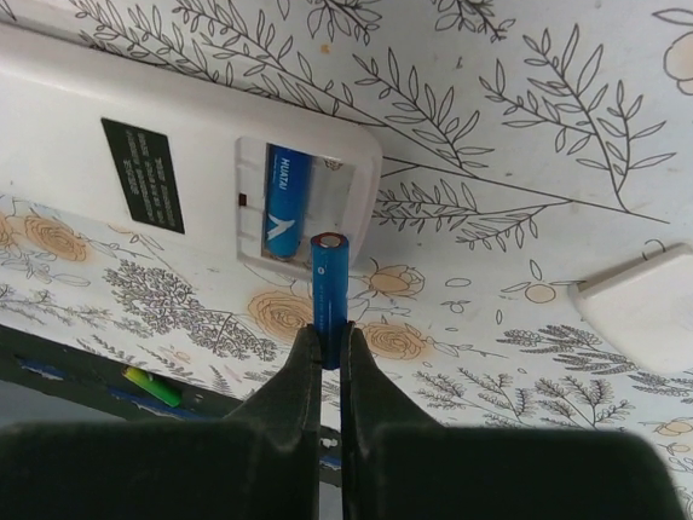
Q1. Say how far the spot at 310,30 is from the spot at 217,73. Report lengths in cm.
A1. 2.8 cm

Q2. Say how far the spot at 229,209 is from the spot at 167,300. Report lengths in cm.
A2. 10.1 cm

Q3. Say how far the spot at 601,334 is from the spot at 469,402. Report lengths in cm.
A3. 8.3 cm

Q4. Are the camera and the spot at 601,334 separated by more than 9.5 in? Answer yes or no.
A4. No

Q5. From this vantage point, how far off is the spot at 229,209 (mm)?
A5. 130 mm

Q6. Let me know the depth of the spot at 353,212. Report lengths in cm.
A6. 12.7 cm

